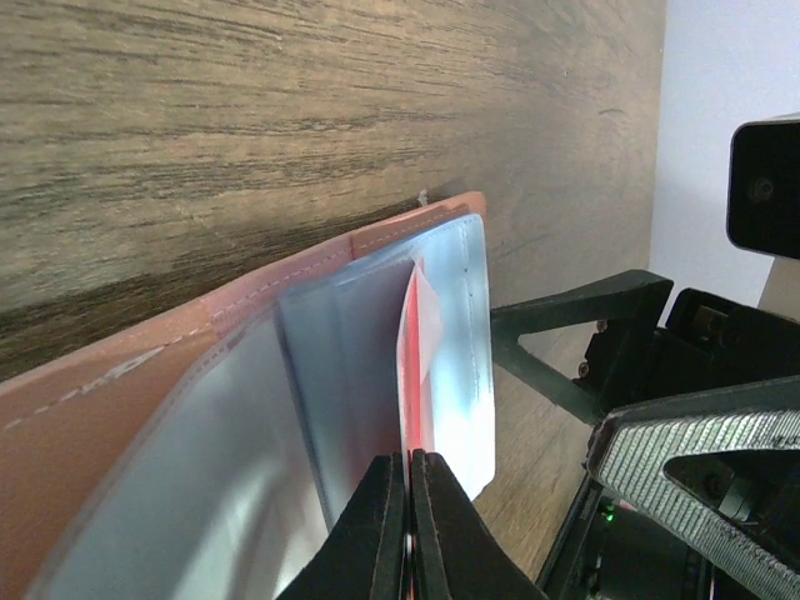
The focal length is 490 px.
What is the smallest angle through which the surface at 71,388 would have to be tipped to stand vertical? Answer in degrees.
84
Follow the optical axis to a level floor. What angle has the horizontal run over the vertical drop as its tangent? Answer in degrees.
56
